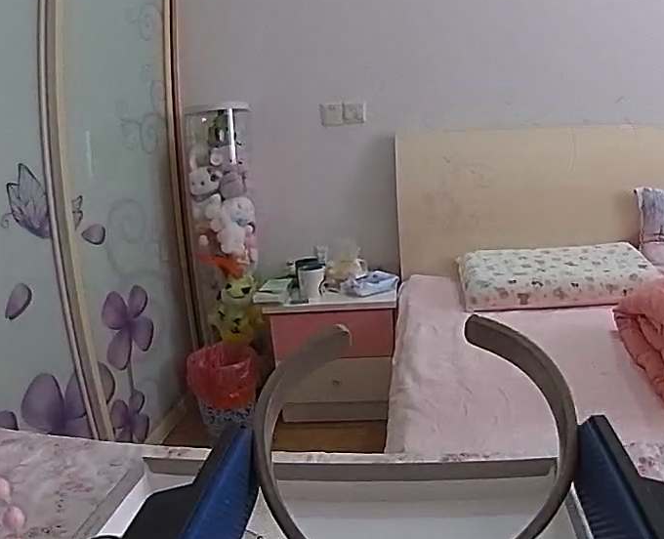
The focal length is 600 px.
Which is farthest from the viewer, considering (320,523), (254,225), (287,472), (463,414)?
(254,225)

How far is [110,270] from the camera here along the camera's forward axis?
1840 millimetres

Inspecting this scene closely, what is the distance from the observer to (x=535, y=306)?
5.779 ft

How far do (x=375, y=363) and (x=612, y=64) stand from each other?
1.448m

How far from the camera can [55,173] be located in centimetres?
153.9

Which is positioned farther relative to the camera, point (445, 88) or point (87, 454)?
point (445, 88)

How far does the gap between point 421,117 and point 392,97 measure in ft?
0.447

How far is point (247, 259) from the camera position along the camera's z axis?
7.359ft

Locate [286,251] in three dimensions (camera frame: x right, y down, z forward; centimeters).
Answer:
(-18.0, -7.1, 238.2)

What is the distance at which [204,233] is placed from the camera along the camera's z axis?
7.294 ft

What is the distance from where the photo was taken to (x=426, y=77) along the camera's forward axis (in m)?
2.175

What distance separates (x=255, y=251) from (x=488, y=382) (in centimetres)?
120.3

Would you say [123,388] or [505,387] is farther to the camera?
[123,388]

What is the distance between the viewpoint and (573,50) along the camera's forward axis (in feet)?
6.770

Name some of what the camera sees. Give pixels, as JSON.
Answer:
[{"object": "bangle", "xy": [408, 463]}]

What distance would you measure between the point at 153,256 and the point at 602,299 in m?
1.551

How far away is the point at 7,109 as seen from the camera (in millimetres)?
1342

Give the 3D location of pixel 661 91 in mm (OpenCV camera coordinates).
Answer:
(1269, -713, 2033)
